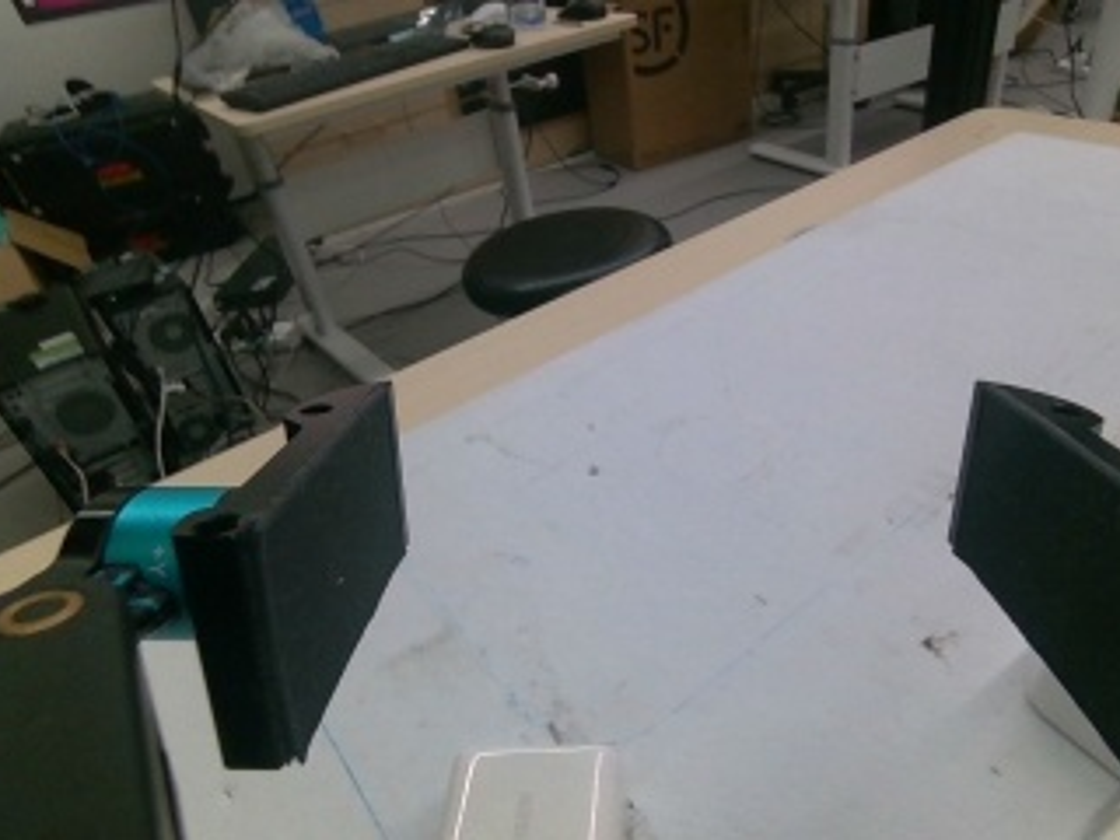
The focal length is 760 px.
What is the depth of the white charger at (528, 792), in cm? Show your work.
Actual size ≈ 4.5 cm
Endpoints: (453, 792), (621, 792)
Apparent size = 621 - 453 = 168 px
Depth = focal length · actual size / apparent size = 760 · 4.5 / 168 = 20.4 cm
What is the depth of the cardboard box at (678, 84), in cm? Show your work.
Actual size ≈ 57.7 cm
Endpoints: (586, 84), (750, 84)
Apparent size = 750 - 586 = 164 px
Depth = focal length · actual size / apparent size = 760 · 57.7 / 164 = 267.4 cm
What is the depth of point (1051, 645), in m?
0.09
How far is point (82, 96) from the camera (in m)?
2.35
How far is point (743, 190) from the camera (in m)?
2.37
